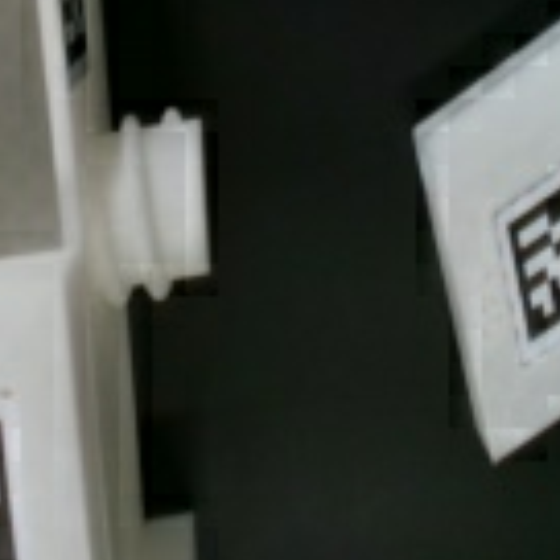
Q: For this image, determine the depth of the spot at pixel (459, 393). [mm] Return JSON.
A: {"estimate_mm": 193}
Q: Work out how far the spot at pixel (240, 117) is from the spot at pixel (35, 10). [mm] Return JSON.
A: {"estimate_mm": 56}
Q: What depth does the camera see the spot at pixel (240, 117) at (mm)? Return JSON.
A: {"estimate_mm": 174}
Q: What's the 3D distance the spot at pixel (88, 179) to the spot at pixel (18, 166) (mm)? Return JSON.
A: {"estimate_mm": 46}
Q: In this picture, how far from the camera is the spot at pixel (88, 179) (mm)? Return JSON.
A: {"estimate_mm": 134}
Q: How far from the camera would you say the spot at pixel (35, 10) is (mm)? Return JSON.
A: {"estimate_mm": 163}
Q: Estimate how far the spot at pixel (290, 63) lies from the spot at pixel (459, 393) in the physical scene. [mm] Return JSON.
A: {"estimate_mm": 73}
